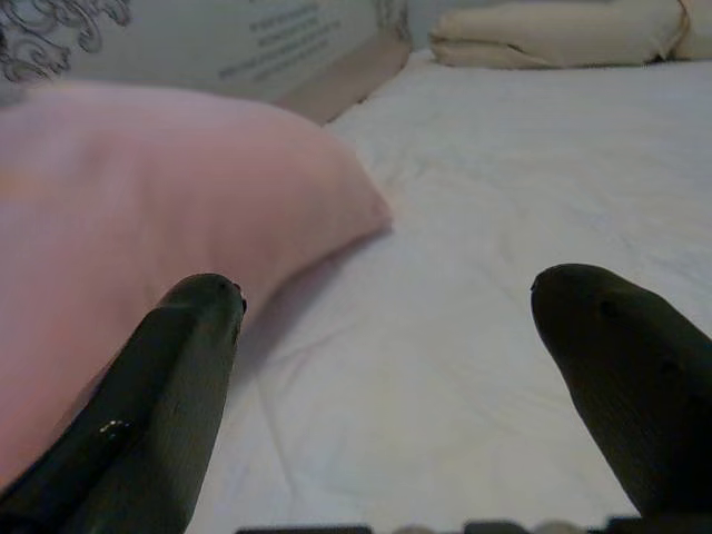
Find the distance between the surface at <555, 473> and the surface at <209, 419>.
Answer: That's roughly 21.8 centimeters.
what depth is the surface at <375, 302> at
Answer: Maybe 36.1 centimeters.
Is the surface at <683, 32> out past 220 centimeters from the camera? Return a boolean.
Answer: False
Quick one: depth of the surface at <555, 473>?
Answer: 23.6 centimeters, roughly.
The surface at <250, 366> closer than 60 centimeters to the lens? Return a boolean.
Answer: True
is the surface at <407, 350> closer than 75 centimeters to the camera
Return a boolean.
Answer: True
What is the range offset of the surface at <142, 132> behind the surface at <209, 419>?
Answer: That's about 18.1 centimeters.
